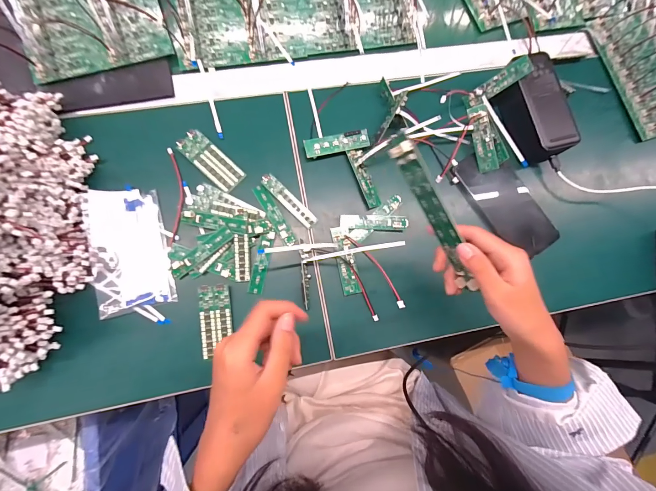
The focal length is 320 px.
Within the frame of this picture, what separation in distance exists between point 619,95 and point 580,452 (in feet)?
1.514

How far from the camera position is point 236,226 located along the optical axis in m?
0.367

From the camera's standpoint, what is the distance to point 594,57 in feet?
1.475

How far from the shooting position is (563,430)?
0.304m

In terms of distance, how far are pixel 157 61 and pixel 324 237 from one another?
1.016 ft

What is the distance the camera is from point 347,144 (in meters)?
0.403

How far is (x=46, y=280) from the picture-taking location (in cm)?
33.5

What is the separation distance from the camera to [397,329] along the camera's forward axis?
381mm

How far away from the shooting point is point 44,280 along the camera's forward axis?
1.092 ft

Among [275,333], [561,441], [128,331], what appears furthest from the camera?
[128,331]

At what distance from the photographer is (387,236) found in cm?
39.8

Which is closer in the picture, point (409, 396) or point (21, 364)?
point (21, 364)

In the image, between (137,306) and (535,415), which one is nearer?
(535,415)

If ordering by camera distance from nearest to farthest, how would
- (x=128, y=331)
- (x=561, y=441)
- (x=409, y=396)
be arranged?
(x=561, y=441)
(x=128, y=331)
(x=409, y=396)

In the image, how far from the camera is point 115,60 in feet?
1.285

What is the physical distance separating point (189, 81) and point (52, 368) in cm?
36.7

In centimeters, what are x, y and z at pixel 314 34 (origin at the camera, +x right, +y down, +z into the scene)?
(-1.8, -28.7, 43.2)

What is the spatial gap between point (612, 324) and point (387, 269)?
3.517 feet

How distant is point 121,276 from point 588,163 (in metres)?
0.615

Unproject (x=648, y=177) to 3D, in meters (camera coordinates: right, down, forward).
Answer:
(0.444, -0.094, 0.440)

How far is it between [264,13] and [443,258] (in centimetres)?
39.7

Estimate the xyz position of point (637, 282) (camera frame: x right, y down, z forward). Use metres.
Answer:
(0.421, 0.051, 0.432)

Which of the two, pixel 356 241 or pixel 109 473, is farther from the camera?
pixel 109 473
